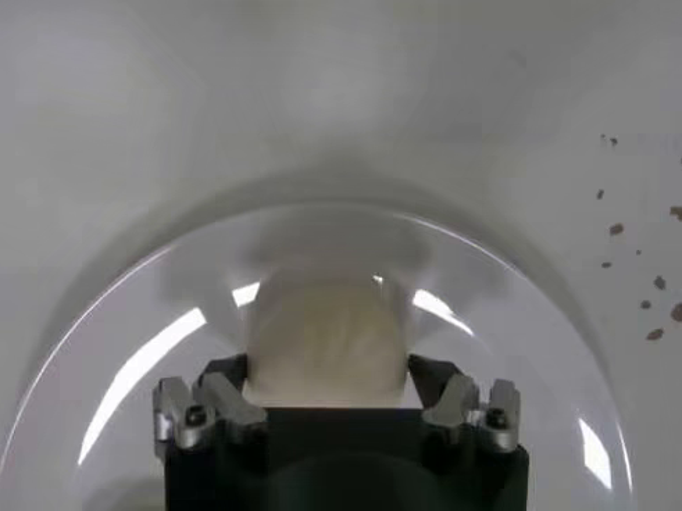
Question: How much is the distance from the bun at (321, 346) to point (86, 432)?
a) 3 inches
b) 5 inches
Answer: b

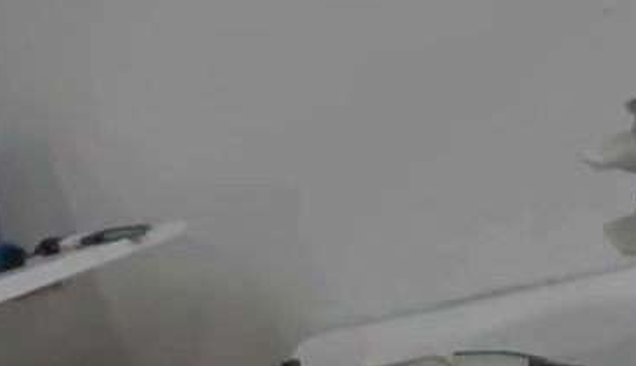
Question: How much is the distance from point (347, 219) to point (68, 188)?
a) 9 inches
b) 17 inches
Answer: b

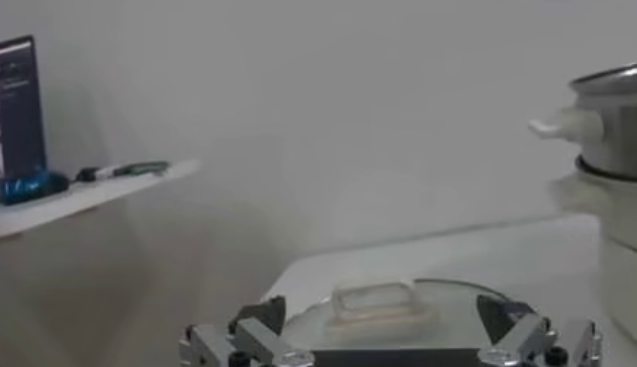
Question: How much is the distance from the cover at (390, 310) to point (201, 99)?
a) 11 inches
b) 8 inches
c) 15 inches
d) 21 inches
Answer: d

